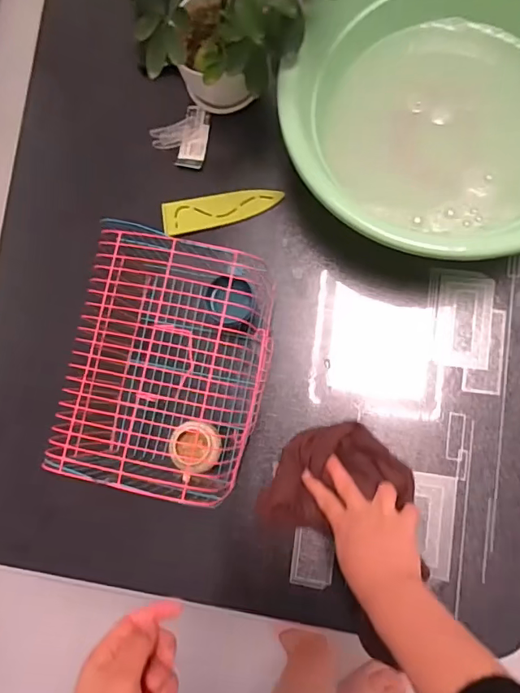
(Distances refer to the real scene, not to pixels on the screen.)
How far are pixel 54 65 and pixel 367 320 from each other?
0.55 m

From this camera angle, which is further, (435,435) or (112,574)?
(112,574)

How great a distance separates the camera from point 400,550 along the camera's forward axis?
1.453ft

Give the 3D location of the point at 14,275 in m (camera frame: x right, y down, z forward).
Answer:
(-0.331, -0.096, 0.661)

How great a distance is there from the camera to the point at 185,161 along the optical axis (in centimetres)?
63.5

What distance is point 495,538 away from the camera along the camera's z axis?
1.740 ft

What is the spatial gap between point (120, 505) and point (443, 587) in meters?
0.47

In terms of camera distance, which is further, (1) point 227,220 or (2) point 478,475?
(1) point 227,220

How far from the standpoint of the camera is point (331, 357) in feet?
1.90

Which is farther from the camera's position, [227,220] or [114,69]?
[114,69]

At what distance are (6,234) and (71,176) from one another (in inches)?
4.88

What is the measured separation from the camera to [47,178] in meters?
0.69

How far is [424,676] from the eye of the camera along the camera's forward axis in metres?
0.34

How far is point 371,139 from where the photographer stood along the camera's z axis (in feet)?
1.94

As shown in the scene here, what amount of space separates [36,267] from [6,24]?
3.079ft

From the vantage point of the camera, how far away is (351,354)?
57.7 centimetres

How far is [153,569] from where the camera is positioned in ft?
2.50

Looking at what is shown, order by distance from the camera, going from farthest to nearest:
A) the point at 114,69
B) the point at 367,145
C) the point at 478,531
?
the point at 114,69, the point at 367,145, the point at 478,531

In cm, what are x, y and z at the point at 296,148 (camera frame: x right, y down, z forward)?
(3.6, -19.8, 49.0)

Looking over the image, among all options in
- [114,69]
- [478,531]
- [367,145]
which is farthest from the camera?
[114,69]

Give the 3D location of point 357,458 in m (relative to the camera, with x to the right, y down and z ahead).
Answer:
(0.108, 0.125, 0.546)

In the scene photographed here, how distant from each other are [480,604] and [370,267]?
390 mm
